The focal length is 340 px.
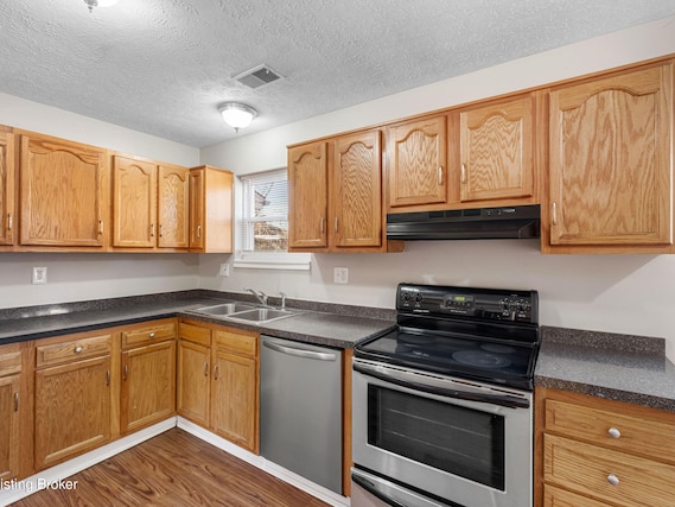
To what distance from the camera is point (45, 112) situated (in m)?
2.58

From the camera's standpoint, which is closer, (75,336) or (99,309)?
(75,336)

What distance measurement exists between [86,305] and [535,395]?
10.6ft

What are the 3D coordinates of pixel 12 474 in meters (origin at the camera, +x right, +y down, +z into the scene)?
(-1.89, 1.28, 1.94)

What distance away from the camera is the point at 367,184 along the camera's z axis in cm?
226

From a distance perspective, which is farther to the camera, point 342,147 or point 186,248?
point 186,248

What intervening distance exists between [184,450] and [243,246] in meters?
1.81

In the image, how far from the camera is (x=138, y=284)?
322cm

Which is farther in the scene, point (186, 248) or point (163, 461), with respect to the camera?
point (186, 248)

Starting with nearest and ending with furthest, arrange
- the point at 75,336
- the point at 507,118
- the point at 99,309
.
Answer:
the point at 507,118 → the point at 75,336 → the point at 99,309

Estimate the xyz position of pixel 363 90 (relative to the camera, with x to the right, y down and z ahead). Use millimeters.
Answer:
(182, -1154, 2456)

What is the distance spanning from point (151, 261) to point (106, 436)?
5.13 ft

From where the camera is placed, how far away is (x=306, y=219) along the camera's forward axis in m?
2.53

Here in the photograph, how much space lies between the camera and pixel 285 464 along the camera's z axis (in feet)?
7.05

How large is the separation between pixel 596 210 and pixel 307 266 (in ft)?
6.45

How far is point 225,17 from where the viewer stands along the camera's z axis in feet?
5.45

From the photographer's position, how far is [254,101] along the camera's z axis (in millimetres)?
2593

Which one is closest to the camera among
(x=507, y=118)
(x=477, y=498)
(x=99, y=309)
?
(x=477, y=498)

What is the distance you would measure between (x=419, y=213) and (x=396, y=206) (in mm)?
171

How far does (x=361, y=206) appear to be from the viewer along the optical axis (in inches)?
90.0

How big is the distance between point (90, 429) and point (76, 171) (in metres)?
1.81

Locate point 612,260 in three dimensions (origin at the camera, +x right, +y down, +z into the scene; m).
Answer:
(1.41, 0.04, 1.82)

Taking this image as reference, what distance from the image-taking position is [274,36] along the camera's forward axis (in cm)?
182
